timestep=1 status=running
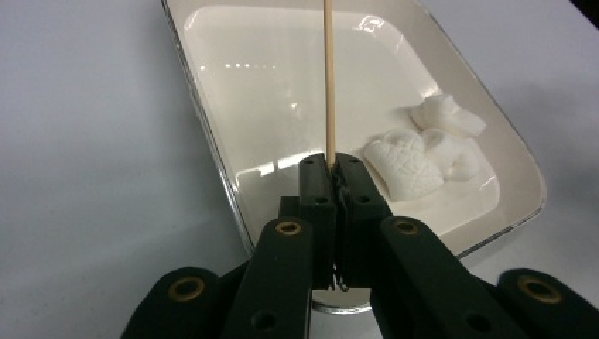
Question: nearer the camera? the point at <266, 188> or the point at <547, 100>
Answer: The point at <266, 188>

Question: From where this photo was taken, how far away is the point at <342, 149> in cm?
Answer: About 13.3 centimeters

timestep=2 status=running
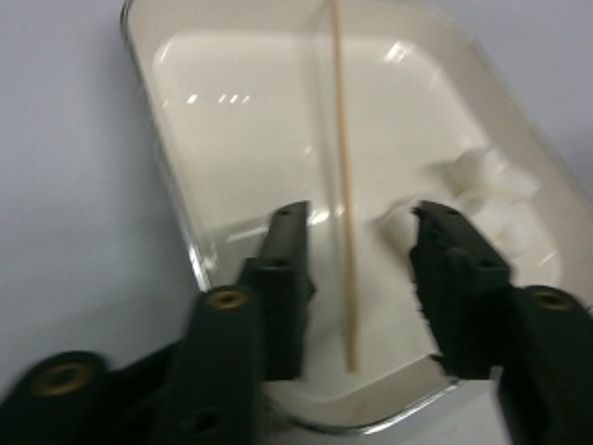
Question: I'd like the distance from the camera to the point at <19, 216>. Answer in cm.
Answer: About 10.5 centimeters

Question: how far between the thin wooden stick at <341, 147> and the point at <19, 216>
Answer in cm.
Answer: About 9.9 centimeters

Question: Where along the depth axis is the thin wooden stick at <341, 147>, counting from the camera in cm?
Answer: About 14.8 centimeters

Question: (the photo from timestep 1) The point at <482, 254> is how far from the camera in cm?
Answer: About 13.5 centimeters

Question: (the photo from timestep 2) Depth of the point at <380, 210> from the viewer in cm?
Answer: About 14.0 centimeters

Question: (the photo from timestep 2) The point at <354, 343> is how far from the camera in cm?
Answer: About 11.4 centimeters

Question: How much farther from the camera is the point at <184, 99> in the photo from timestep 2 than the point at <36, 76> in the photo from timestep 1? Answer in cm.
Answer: 3.5 centimeters

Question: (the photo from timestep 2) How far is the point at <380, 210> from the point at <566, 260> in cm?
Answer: About 8.0 centimeters

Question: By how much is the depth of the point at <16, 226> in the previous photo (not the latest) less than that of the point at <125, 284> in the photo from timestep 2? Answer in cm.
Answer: 2.3 centimeters

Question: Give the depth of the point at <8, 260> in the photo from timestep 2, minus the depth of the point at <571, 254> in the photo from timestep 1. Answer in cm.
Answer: -5.7 centimeters

